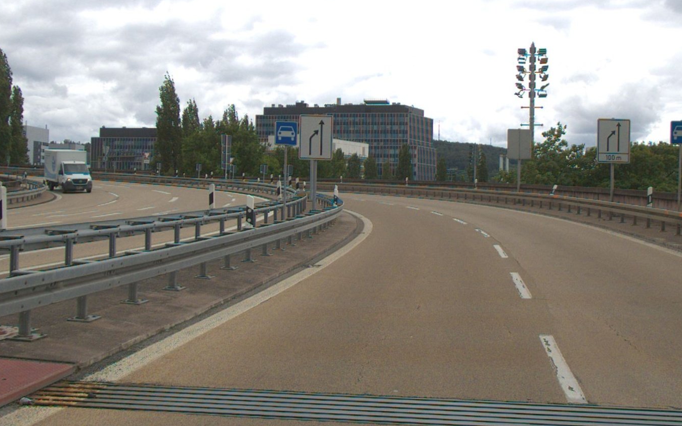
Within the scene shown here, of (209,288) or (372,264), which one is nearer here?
(209,288)

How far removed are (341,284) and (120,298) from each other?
150 inches

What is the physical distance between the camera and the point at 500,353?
8017 millimetres

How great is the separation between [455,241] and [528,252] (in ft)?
13.0

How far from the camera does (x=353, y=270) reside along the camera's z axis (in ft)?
50.2

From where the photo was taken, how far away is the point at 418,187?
59975mm

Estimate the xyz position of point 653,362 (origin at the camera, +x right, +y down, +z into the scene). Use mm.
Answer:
(2924, 1328, 7616)

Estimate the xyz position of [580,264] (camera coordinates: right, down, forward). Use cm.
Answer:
(479, 98, 1629)

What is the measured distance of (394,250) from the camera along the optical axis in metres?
19.8

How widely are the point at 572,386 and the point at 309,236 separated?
15.5m

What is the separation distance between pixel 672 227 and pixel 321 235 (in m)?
10.7

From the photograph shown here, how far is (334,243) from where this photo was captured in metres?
21.0

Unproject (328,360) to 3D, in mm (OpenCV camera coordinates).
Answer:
(-119, 1296, 7614)

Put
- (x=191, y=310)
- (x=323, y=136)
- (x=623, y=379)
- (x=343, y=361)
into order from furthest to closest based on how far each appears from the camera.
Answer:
(x=323, y=136) > (x=191, y=310) > (x=343, y=361) > (x=623, y=379)

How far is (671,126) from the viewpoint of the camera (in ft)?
70.7

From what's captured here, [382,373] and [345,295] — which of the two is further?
[345,295]

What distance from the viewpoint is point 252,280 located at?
13.2m

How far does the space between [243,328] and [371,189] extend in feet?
182

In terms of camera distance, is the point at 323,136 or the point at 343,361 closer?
the point at 343,361

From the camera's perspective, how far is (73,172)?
62.1m

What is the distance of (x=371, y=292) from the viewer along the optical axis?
12.4 metres

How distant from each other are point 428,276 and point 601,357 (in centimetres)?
672

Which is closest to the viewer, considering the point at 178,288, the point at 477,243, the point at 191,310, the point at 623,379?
the point at 623,379
